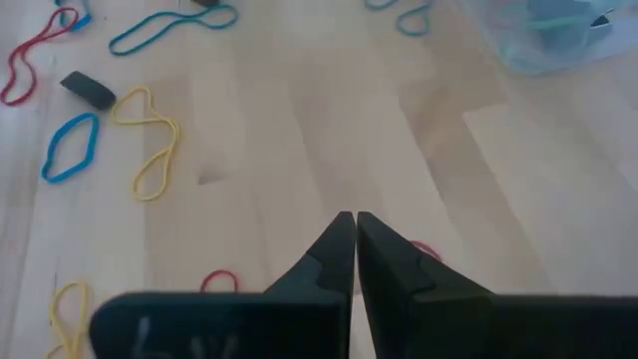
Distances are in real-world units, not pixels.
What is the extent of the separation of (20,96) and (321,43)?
309 mm

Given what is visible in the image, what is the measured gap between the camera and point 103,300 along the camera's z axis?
0.231 metres

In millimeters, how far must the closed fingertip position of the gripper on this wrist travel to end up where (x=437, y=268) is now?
43

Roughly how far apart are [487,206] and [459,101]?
10.2cm

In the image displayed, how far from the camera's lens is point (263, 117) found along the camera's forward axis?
0.295 meters

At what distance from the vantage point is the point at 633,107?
27.9 cm

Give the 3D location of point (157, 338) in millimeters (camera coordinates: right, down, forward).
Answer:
(-17, 18, 35)

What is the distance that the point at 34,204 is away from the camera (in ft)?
0.878

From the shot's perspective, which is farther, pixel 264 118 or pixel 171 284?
pixel 264 118

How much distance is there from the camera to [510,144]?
0.270 metres

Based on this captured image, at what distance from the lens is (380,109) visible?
0.961 ft

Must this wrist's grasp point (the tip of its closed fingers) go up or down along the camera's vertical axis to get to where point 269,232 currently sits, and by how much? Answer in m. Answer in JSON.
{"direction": "down", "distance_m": 0.024}

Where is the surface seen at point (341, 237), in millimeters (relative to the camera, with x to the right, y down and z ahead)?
(7, 16, 86)

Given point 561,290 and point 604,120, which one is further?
point 604,120

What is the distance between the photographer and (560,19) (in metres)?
0.283

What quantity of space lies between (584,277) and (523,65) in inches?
7.74

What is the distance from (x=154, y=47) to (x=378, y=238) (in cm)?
35.7

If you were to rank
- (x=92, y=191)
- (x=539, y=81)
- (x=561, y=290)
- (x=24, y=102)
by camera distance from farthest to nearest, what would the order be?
1. (x=24, y=102)
2. (x=539, y=81)
3. (x=92, y=191)
4. (x=561, y=290)

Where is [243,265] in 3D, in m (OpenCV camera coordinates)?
(-0.053, 0.065, 0.237)

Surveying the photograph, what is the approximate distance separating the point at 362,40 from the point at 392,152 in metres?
0.135

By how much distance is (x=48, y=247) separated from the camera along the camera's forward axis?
0.251 meters

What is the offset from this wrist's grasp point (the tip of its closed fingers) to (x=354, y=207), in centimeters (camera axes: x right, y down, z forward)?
(1.9, 0.6, 14.3)

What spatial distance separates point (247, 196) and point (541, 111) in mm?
266

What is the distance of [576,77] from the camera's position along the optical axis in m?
0.297

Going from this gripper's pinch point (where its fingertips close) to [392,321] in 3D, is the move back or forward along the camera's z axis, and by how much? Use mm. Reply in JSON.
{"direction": "back", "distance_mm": 39}

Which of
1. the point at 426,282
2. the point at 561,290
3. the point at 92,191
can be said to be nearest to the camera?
the point at 426,282

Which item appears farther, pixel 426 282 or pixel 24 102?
pixel 24 102
